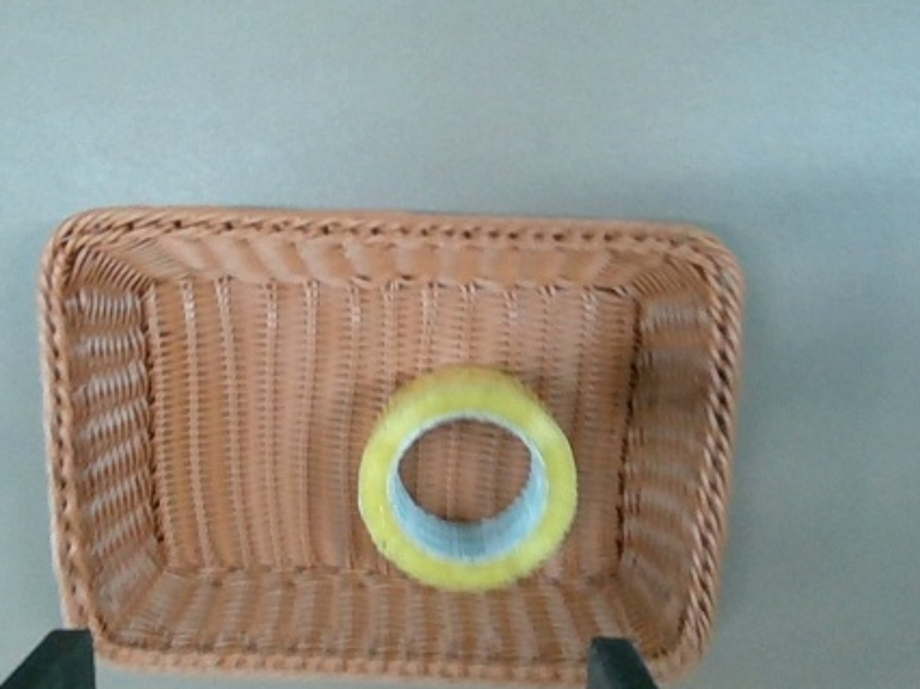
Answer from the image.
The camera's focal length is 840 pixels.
breadth of the brown basket - 24.2 cm.
the brown basket at (227,348) to the tape at (448,554) dist - 16.5 cm.
max dimension of the brown basket - 34.1 cm.
